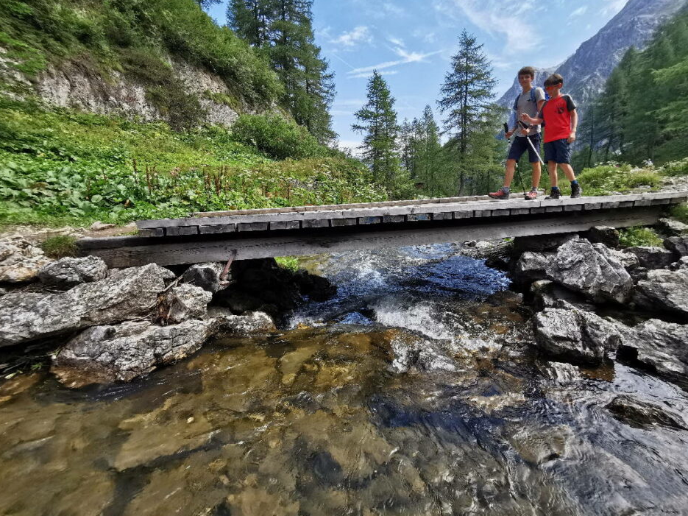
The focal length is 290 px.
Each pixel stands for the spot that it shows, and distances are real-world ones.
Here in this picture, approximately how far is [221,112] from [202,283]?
19.8 metres

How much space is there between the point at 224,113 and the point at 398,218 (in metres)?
20.4

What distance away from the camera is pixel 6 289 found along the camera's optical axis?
4.03 metres

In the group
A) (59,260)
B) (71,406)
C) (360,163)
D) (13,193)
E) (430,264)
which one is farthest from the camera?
(360,163)

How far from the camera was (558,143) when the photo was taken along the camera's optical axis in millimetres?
6397

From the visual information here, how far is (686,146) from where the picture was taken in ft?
105

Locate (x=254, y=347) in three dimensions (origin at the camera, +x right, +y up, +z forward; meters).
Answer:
(-1.39, -1.40, 4.61)

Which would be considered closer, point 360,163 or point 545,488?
point 545,488

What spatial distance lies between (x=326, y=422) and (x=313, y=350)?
143 centimetres

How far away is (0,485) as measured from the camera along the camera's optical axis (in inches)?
96.4

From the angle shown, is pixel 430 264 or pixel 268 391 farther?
pixel 430 264

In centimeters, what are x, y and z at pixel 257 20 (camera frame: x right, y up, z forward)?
(-888, 2460, 3007)

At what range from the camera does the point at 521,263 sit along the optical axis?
6.79 meters

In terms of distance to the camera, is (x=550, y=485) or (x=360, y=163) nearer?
(x=550, y=485)

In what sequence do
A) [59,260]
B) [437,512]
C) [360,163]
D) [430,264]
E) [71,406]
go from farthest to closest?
1. [360,163]
2. [430,264]
3. [59,260]
4. [71,406]
5. [437,512]

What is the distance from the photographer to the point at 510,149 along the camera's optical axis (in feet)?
24.2

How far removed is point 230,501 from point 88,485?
1.22 metres

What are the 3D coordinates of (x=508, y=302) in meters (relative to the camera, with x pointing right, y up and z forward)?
(3.58, -0.96, 6.25)

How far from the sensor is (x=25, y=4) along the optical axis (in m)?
11.4

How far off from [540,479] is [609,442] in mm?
983

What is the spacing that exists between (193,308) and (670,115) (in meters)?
38.2

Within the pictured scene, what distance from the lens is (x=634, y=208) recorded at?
760 centimetres

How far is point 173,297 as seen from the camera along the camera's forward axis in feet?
15.5
